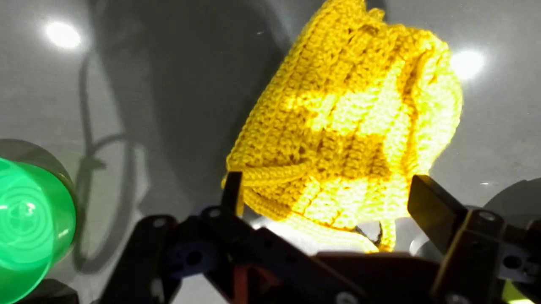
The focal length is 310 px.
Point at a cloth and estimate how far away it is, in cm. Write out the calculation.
Location: (346, 106)
Endpoints: (295, 229), (404, 26)
Size in pixels = √((404 − 295)² + (229 − 26)²) = 230 px
Real size ≈ 17.3 cm
Distance from the camera = focal length × real size ÷ size in pixels = 310 × 17.3 ÷ 230 = 23.3 cm
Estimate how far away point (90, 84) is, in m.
0.278
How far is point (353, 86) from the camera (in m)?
0.233
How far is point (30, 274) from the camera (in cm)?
27.0
